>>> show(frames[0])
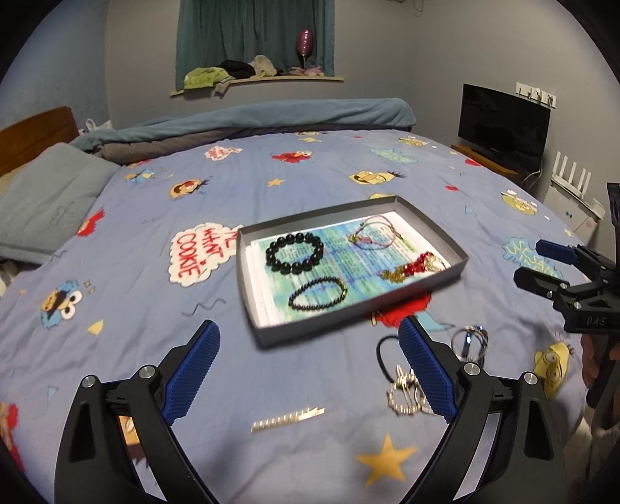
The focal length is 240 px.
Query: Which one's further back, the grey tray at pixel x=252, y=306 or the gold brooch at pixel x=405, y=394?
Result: That's the grey tray.
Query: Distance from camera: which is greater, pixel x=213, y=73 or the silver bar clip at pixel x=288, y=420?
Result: Farther: pixel x=213, y=73
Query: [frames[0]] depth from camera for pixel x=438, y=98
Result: It's about 149.2 cm away.
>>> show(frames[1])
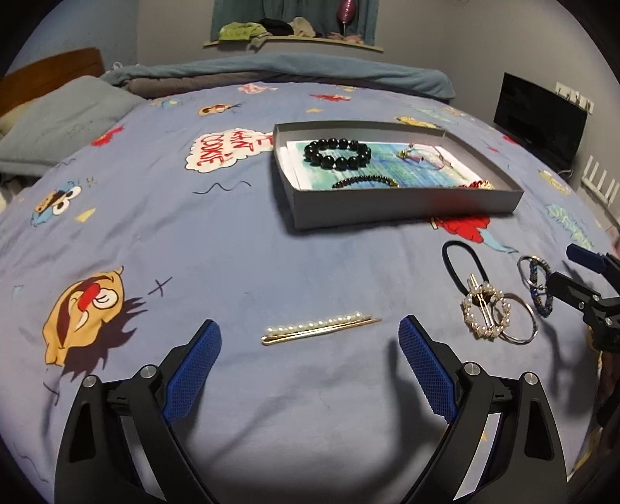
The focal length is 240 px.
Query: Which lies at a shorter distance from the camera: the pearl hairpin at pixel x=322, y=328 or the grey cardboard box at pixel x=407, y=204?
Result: Should be the pearl hairpin.
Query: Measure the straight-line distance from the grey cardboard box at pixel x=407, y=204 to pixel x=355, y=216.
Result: Close to 4.7 cm.
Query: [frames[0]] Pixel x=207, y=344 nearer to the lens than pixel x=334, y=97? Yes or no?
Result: yes
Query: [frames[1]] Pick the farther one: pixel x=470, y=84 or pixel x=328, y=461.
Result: Probably pixel x=470, y=84.
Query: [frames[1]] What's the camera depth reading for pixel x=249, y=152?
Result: It's roughly 28.5 cm from the lens.
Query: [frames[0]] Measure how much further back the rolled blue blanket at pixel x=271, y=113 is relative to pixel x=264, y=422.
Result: Looks like 80.3 cm.
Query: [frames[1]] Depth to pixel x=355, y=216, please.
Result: About 18.6 cm.
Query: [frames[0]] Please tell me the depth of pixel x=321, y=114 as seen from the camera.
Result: Depth: 102.1 cm.
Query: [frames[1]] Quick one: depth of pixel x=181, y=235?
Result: 17.7 cm or so.
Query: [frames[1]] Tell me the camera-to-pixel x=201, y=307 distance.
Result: Around 13.3 cm.
